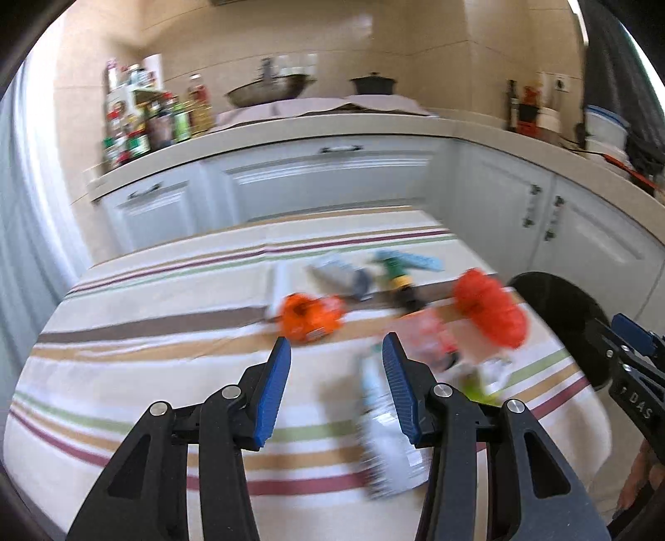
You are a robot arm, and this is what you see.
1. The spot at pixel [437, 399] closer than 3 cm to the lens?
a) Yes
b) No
b
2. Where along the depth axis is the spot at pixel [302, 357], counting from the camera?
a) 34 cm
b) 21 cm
b
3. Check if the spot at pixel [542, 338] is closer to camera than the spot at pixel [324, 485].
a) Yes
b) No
b
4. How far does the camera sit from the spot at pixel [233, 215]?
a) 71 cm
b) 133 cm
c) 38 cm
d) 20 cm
a
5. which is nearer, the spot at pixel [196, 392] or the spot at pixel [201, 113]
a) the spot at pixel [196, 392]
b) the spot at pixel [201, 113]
a
